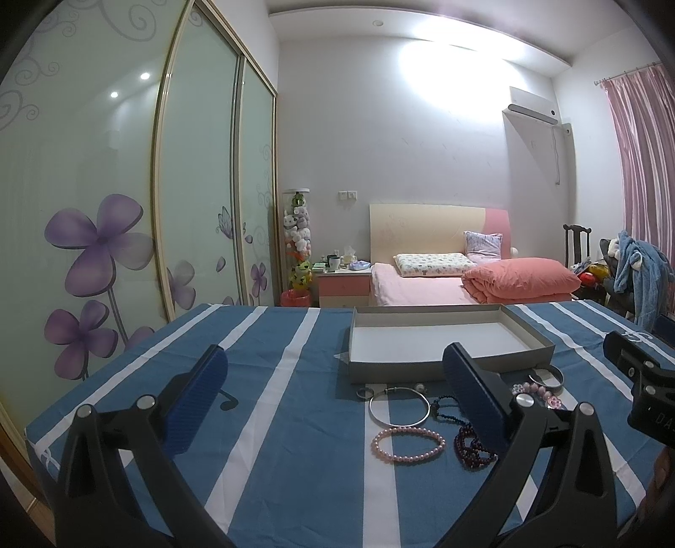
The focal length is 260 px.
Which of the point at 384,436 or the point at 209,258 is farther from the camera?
the point at 209,258

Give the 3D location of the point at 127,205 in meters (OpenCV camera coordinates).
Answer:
(-0.698, -0.233, 0.632)

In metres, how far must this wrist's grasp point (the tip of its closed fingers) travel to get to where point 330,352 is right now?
0.285

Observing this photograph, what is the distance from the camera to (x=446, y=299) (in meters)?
1.464

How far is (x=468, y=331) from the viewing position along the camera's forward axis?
43.8cm

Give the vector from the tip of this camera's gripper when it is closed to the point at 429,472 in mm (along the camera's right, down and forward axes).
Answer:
(83, 142, 40)

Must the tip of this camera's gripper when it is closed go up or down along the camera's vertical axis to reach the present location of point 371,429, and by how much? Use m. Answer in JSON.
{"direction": "down", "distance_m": 0.127}

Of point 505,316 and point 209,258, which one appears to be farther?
point 209,258

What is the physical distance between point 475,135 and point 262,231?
90.22 inches

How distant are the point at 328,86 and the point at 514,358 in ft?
8.900

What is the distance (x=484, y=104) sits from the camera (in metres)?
1.992

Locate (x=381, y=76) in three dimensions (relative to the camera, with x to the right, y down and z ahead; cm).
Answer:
(44.6, -200.9, 202.8)

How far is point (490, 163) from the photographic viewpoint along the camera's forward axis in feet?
7.036

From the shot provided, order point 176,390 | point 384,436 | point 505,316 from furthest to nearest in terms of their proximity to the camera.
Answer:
1. point 505,316
2. point 384,436
3. point 176,390

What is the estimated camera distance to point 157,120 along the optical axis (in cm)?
68.5

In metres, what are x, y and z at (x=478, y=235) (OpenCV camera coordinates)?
(1.326, -0.366, 2.164)

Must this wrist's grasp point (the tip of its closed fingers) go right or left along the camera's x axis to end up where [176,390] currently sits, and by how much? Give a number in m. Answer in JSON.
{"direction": "left", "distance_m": 0.054}

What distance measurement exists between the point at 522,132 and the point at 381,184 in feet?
6.077

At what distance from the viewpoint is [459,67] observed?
1.910 meters

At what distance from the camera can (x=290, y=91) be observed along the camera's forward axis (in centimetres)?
212.3

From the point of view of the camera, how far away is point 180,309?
100.1 cm

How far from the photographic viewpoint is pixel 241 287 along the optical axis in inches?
65.62

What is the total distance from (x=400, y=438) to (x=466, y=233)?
2367 millimetres

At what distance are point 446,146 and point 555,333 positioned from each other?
2.338m

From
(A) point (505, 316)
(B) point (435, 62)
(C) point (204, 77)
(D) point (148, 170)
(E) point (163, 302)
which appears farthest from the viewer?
(B) point (435, 62)

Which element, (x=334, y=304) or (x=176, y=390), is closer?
(x=176, y=390)

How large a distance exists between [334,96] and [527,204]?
7.632 feet
